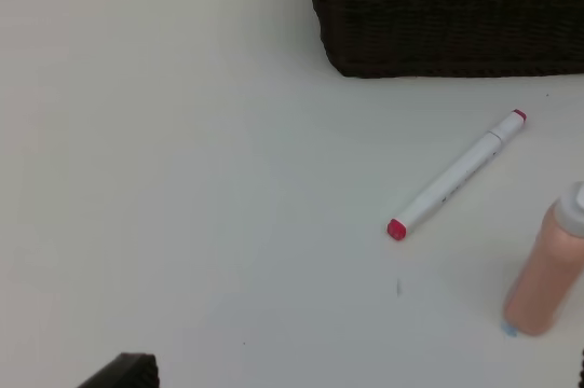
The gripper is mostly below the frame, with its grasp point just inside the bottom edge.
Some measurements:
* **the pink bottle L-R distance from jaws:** right: 4.4 inches
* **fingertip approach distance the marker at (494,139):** 14.2 inches
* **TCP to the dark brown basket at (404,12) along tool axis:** 14.1 inches
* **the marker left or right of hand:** right
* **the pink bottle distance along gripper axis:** 7.8 inches
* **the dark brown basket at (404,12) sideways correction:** right: 1.3 inches
